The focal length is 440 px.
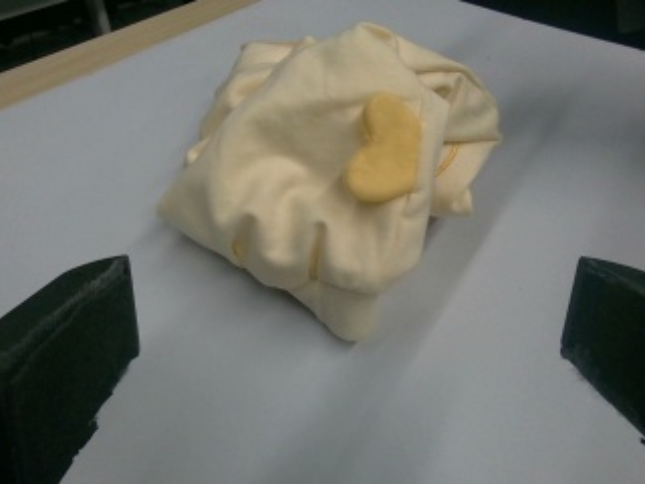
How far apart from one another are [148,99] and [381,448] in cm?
30.7

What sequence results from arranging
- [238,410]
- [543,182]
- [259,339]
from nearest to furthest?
[238,410], [259,339], [543,182]

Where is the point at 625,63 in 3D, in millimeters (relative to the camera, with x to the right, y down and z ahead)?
(305, -180, 445)

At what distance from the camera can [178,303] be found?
0.224 meters

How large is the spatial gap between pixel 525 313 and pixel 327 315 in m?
0.111

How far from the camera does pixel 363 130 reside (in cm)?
19.3

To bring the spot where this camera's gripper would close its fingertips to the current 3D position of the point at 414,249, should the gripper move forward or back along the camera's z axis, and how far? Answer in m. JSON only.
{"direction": "forward", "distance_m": 0.078}

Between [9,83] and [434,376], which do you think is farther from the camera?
[9,83]

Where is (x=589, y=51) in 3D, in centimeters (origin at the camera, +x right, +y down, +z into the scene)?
(27.7, -19.8, 45.9)

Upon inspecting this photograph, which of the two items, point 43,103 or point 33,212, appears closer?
point 33,212

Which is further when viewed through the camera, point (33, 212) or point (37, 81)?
point (37, 81)

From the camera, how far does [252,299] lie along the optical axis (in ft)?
0.751

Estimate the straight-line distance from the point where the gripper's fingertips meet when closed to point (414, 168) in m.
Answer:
0.090

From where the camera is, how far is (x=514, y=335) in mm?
228

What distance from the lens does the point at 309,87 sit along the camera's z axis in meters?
0.200

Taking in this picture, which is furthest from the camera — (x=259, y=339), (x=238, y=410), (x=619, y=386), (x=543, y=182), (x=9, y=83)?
(x=9, y=83)

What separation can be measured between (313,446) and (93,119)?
28.2 centimetres

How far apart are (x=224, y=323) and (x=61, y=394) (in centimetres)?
15.8

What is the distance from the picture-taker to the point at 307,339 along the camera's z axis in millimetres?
217

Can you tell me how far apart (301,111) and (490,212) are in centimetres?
15.4

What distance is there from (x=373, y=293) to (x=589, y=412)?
117 mm

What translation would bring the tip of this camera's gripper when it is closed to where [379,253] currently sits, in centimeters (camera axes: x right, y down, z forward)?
(1.8, -0.3, 7.4)

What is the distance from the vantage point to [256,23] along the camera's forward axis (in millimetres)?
458

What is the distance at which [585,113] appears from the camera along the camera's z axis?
0.377 metres

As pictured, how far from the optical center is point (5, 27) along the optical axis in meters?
1.663

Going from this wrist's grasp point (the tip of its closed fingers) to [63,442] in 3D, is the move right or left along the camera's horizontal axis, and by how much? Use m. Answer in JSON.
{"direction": "left", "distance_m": 0.044}

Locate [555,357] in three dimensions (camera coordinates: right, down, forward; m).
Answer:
(0.117, 0.058, 0.222)
